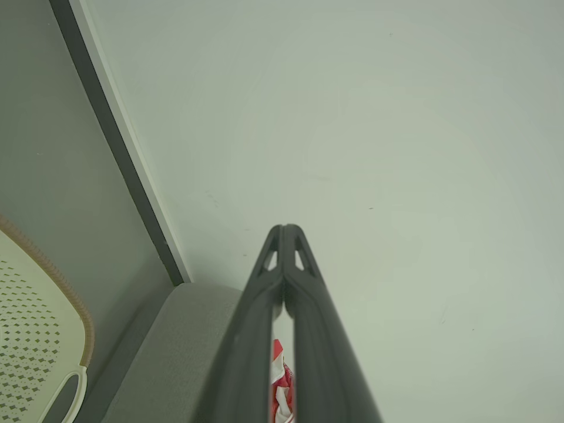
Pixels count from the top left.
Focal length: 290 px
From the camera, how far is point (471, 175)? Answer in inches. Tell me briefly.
Somewhere near 20.8 in.
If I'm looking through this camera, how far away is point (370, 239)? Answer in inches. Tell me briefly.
About 25.2 in.
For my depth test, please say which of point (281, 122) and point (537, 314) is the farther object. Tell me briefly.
Point (537, 314) is the more distant one.
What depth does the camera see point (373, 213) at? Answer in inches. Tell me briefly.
About 24.0 in.
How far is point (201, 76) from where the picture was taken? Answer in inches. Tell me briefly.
Somewhere near 21.4 in.
